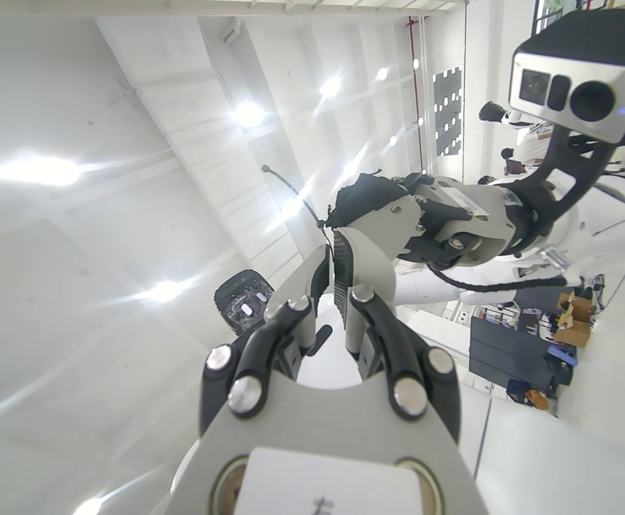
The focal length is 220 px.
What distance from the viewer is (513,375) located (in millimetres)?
2290

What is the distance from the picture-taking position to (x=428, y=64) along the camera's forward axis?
5213 millimetres

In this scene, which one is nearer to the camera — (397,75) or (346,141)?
(346,141)

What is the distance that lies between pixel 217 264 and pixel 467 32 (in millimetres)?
6798

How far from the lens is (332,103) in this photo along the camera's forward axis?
361.6cm

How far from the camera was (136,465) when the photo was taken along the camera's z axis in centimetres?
257.2

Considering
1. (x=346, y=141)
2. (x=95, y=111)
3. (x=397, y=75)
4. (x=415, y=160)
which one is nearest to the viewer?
(x=95, y=111)

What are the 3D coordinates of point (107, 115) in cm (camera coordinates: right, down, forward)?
(-200.9, -112.1, 195.0)

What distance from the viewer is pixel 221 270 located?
2859 millimetres

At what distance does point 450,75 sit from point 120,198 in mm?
6802

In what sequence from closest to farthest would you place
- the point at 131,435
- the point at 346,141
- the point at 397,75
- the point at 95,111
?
the point at 95,111 → the point at 131,435 → the point at 346,141 → the point at 397,75

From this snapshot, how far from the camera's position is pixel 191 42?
6.400ft

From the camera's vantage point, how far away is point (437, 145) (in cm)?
621.7

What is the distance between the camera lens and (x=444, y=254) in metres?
0.17

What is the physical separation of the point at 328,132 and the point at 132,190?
285.8 centimetres

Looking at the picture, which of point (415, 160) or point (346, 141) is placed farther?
point (415, 160)

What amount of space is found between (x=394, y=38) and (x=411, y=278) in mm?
5916

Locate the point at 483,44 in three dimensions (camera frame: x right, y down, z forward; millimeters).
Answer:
(3233, -4166, 4617)

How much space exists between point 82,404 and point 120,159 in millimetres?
2419

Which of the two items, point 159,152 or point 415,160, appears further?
point 415,160

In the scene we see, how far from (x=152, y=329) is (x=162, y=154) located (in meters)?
1.96

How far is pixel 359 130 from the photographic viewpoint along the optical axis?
4326mm

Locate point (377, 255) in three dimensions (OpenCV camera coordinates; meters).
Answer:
(0.023, 0.007, 0.107)
